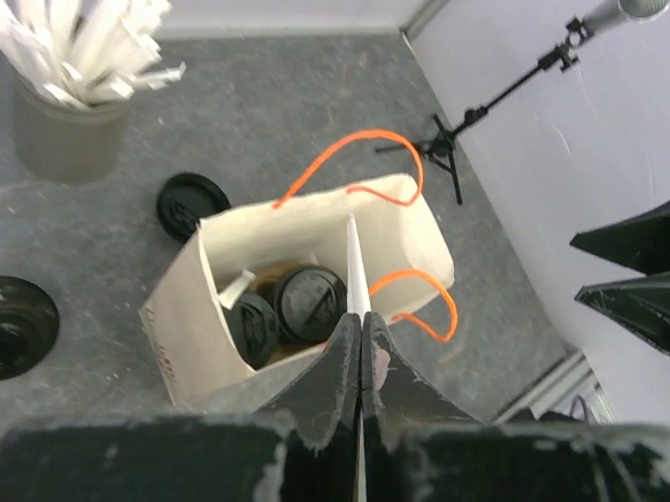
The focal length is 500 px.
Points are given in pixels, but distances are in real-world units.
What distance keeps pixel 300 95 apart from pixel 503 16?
15.75 inches

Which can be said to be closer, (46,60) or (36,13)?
(46,60)

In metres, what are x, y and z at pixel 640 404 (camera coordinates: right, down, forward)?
(0.558, 0.281, 0.862)

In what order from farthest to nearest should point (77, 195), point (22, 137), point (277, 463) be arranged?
point (77, 195), point (22, 137), point (277, 463)

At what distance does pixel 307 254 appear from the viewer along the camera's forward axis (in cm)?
59.3

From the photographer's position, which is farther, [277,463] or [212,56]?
[212,56]

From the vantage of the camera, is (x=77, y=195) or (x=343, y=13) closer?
(x=77, y=195)

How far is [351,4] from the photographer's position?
0.871 m

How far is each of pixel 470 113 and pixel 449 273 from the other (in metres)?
0.426

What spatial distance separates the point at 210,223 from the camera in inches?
14.45

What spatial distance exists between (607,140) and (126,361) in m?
0.772

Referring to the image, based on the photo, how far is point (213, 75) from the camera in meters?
0.732

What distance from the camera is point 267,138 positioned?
2.430 ft

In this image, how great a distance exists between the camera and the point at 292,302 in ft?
1.751

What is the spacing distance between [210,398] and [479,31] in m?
0.781

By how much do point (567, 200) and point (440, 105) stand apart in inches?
12.04

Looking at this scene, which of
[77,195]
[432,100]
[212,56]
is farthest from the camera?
[432,100]

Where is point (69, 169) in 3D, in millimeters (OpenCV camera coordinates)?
(-287, -88, 557)

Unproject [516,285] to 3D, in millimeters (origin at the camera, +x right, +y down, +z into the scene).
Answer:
(338, 64, 900)

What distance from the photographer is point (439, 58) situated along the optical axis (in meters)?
0.983

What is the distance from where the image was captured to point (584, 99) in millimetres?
794

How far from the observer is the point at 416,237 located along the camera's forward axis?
47.9cm

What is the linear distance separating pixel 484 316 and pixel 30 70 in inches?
27.59
